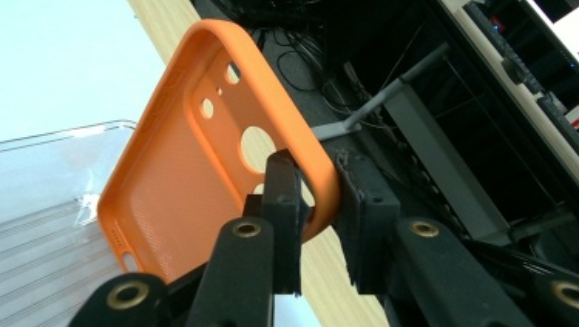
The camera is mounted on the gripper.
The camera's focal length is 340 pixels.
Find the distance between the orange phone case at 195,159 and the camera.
That's 134 mm.

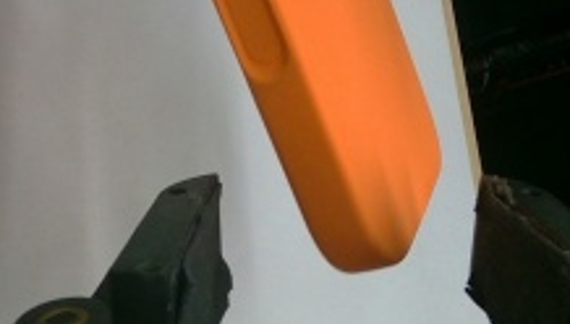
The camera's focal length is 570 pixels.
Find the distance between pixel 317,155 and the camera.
That's 93 mm.

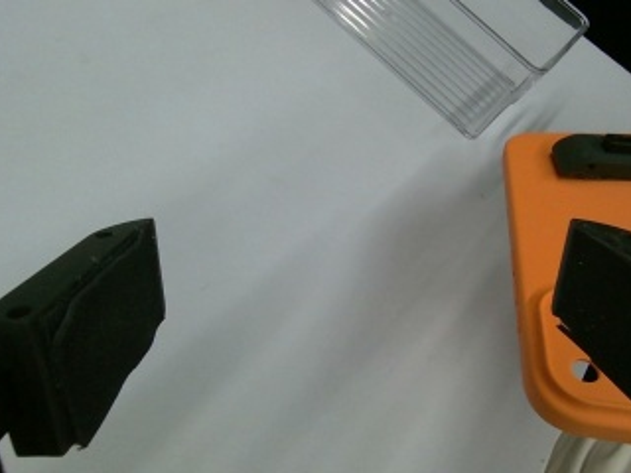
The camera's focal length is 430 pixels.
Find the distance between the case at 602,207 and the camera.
That's 176 mm.

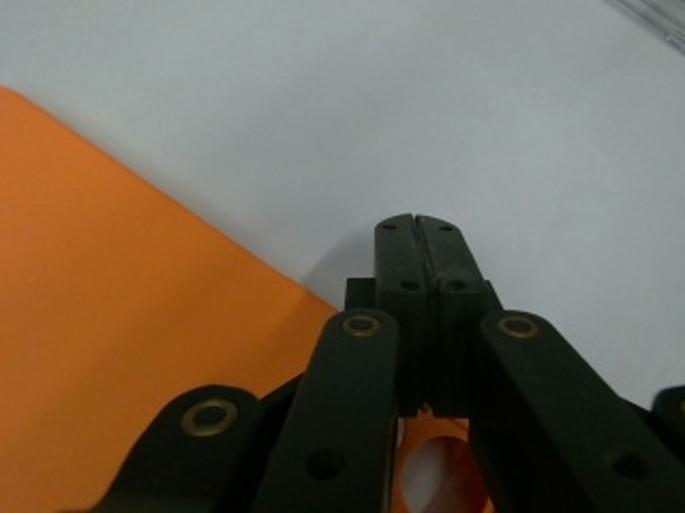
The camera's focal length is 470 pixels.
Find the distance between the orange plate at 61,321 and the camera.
That's 89 mm.

